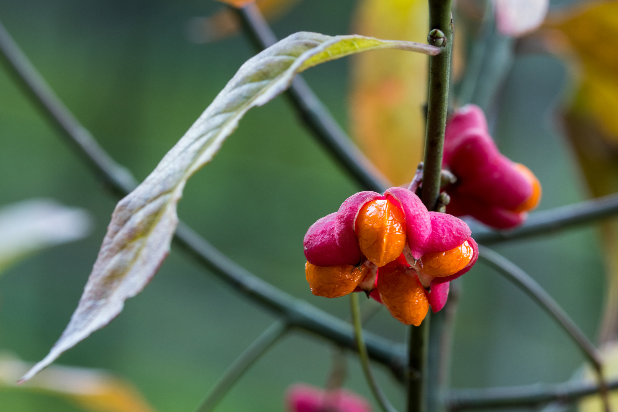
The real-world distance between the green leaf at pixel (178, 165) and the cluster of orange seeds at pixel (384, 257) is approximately 22 millimetres.
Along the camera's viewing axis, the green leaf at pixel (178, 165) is 78 millimetres out.
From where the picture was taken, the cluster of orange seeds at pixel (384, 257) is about 82 millimetres away.
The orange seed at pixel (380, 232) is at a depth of 82 millimetres.
